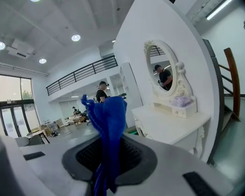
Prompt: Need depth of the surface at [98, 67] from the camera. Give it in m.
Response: 4.0

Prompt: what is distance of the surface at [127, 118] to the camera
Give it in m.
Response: 1.9

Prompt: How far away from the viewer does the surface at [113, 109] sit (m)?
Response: 0.1

